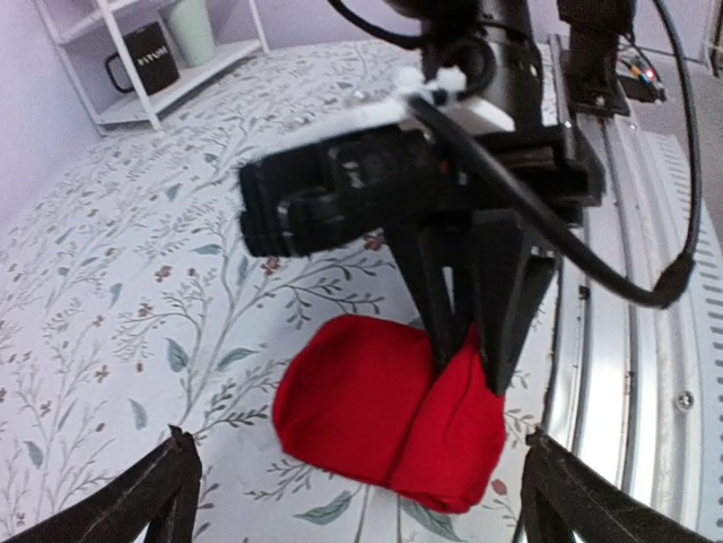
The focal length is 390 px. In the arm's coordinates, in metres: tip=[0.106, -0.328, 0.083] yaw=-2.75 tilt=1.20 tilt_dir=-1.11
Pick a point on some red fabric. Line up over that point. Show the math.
Red fabric: pixel (363, 412)
Going straight down, the gripper lands at: (387, 500)
Error right in the image ≈ -0.010 m
Error up in the image ≈ 0.041 m
Image right, in the arm's axes = (cos(yaw), sin(yaw)) = (cos(-2.75), sin(-2.75)) = (-0.924, -0.382)
Image up, in the arm's axes = (-sin(yaw), cos(yaw)) = (0.382, -0.924)
Move = error right × image right + error up × image up = -0.010 × (-0.924, -0.382) + 0.041 × (0.382, -0.924) = (0.025, -0.034) m
Target = tip + move = (0.106, -0.328) + (0.025, -0.034) = (0.131, -0.362) m
Distance to move = √(0.025² + (-0.034)²) = 0.042 m
Lined up already (within 0.02 m)? 0.042 ≥ 0.02, so no
